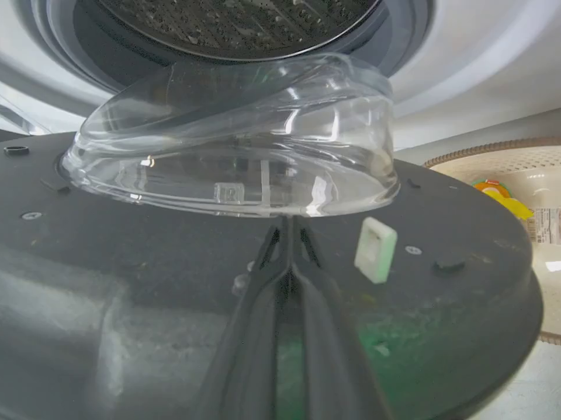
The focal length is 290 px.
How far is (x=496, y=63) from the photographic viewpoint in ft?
0.880

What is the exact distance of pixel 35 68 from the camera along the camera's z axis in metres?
0.267

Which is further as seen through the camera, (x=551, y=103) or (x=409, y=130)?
(x=409, y=130)

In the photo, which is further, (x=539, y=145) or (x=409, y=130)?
(x=409, y=130)

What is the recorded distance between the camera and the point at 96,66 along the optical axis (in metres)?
0.267

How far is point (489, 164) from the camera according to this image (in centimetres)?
45.8

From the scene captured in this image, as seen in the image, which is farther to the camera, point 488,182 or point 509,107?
point 488,182

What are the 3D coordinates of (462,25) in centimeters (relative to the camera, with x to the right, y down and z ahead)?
(15.2, -15.5, 23.2)

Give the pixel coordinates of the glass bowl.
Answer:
(238, 151)

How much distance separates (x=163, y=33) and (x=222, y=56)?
8.2cm

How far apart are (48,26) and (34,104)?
0.496 ft

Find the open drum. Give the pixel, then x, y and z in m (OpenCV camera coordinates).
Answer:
(238, 23), at (-0.062, -0.271, 0.409)

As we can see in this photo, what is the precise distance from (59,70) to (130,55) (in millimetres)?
75

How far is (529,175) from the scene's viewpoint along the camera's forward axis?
17.72 inches

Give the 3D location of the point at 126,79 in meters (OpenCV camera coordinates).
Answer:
(-0.169, -0.144, 0.310)

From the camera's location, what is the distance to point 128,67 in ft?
1.025

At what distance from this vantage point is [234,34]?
40.8 centimetres

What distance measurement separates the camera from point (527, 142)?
0.341 meters

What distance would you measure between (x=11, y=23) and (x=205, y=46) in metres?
0.230
